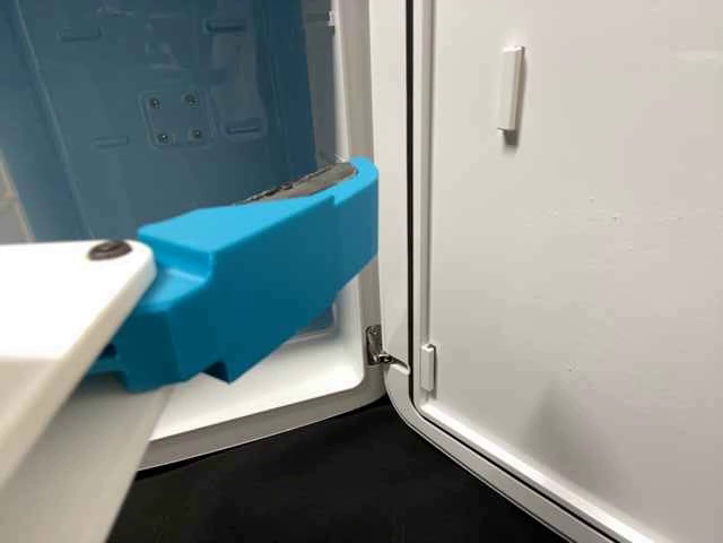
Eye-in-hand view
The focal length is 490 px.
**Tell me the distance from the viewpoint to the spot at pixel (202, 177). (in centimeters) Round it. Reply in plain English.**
Depth: 48 cm.

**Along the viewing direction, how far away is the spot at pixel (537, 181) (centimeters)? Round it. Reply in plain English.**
Close to 22 cm.

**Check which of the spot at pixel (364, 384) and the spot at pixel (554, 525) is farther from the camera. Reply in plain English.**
It's the spot at pixel (364, 384).

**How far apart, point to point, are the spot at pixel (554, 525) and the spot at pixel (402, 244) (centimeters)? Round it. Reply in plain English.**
Close to 18 cm.

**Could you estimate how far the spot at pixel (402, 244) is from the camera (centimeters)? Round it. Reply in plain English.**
Looks like 30 cm.

